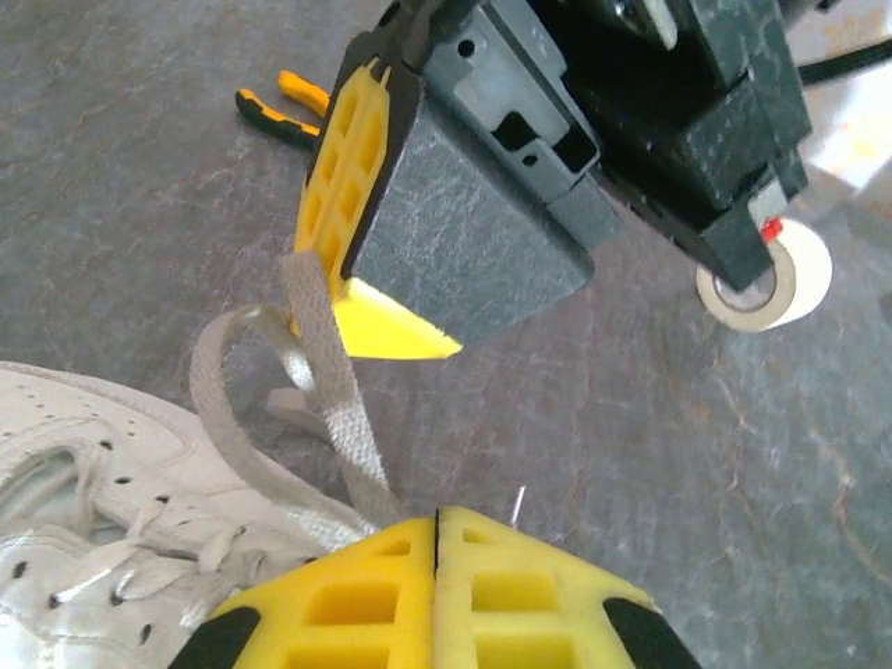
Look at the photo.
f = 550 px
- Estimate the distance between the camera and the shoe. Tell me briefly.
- It's 0.140 m away.
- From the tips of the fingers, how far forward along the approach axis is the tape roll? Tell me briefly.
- 0.232 m.
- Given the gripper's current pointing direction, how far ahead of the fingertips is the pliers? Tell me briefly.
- 0.297 m forward.
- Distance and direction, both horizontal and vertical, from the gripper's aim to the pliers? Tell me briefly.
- The offset is 0.098 m left and 0.038 m up.
